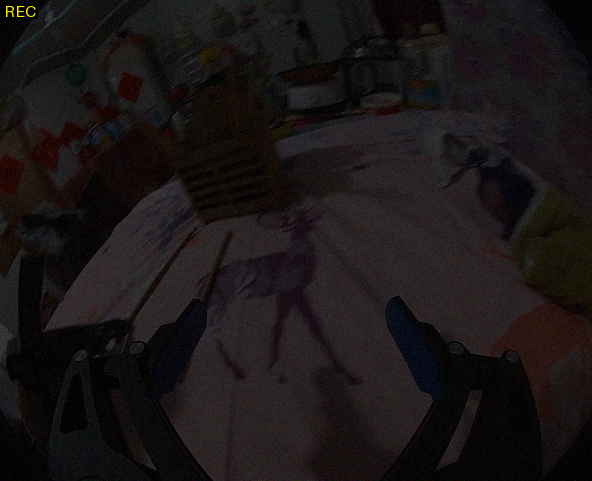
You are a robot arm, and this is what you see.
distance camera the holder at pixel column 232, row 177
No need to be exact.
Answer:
12 in
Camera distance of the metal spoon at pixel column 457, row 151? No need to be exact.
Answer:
11 in
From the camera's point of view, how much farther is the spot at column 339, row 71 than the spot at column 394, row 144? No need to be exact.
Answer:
13 in
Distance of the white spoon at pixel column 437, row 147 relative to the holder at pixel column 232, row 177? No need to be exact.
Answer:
13 in
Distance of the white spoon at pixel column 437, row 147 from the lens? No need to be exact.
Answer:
12 in
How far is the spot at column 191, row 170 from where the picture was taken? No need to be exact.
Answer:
11 in
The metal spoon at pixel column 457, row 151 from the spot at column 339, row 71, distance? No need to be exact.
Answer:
26 in
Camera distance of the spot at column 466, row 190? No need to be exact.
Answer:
9 in
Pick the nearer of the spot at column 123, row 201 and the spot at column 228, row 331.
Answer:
the spot at column 228, row 331
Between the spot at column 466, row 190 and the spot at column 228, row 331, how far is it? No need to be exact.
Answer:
13 in
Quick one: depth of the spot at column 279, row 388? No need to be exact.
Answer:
5 in
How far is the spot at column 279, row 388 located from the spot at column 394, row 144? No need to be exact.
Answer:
17 in
